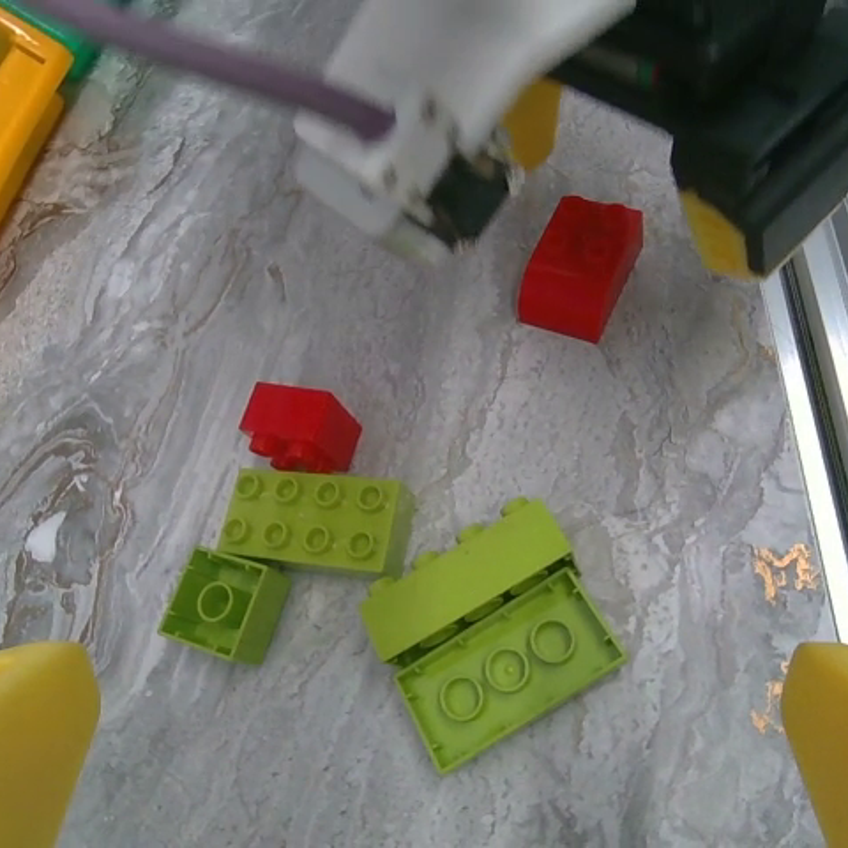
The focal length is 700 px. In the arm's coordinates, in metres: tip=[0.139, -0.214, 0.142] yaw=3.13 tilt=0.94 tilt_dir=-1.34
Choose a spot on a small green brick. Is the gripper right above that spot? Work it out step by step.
Small green brick: at (325, 522)
Where the gripper would land: (575, 727)
Error right in the image: about -0.075 m
Error up in the image: about 0.064 m
Image right, in the arm's axes = (cos(yaw), sin(yaw)) = (cos(3.13), sin(3.13)) = (-1.000, 0.012)
Image up, in the arm's axes = (-sin(yaw), cos(yaw)) = (-0.012, -1.000)
Move = error right * image right + error up * image up = -0.075 * (-1.000, 0.012) + 0.064 * (-0.012, -1.000) = (0.074, -0.065) m
Target = tip + move = (0.139, -0.214) + (0.074, -0.065) = (0.213, -0.279) m
Length of the move = sqrt(0.074^2 + (-0.065)^2) = 0.098 m
Lined up (within 0.02 m)? 0.098 >= 0.02, so no
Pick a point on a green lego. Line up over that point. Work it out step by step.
Green lego: at (225, 610)
Where the gripper would land: (575, 727)
Error right in the image: about -0.107 m
Error up in the image: about 0.036 m
Image right, in the arm's axes = (cos(yaw), sin(yaw)) = (cos(3.13), sin(3.13)) = (-1.000, 0.012)
Image up, in the arm's axes = (-sin(yaw), cos(yaw)) = (-0.012, -1.000)
Move = error right * image right + error up * image up = -0.107 * (-1.000, 0.012) + 0.036 * (-0.012, -1.000) = (0.107, -0.037) m
Target = tip + move = (0.139, -0.214) + (0.107, -0.037) = (0.246, -0.251) m
Length of the move = sqrt(0.107^2 + (-0.037)^2) = 0.113 m
Lined up already (within 0.02 m)? 0.113 >= 0.02, so no
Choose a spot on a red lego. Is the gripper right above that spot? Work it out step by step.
Red lego: at (582, 264)
Where the gripper would land: (575, 727)
Error right in the image: about 0.019 m
Error up in the image: about 0.151 m
Image right, in the arm's axes = (cos(yaw), sin(yaw)) = (cos(3.13), sin(3.13)) = (-1.000, 0.012)
Image up, in the arm's axes = (-sin(yaw), cos(yaw)) = (-0.012, -1.000)
Move = error right * image right + error up * image up = 0.019 * (-1.000, 0.012) + 0.151 * (-0.012, -1.000) = (-0.021, -0.151) m
Target = tip + move = (0.139, -0.214) + (-0.021, -0.151) = (0.118, -0.365) m
Length of the move = sqrt((-0.021)^2 + (-0.151)^2) = 0.152 m
Lined up (within 0.02 m)? 0.152 >= 0.02, so no
